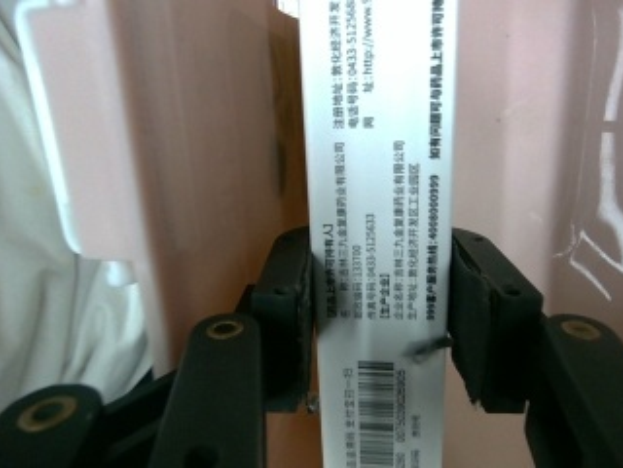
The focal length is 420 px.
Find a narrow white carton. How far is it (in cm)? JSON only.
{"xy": [378, 43], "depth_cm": 7.3}
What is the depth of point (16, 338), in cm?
20.1
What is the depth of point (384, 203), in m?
0.081
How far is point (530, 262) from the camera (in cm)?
17.9
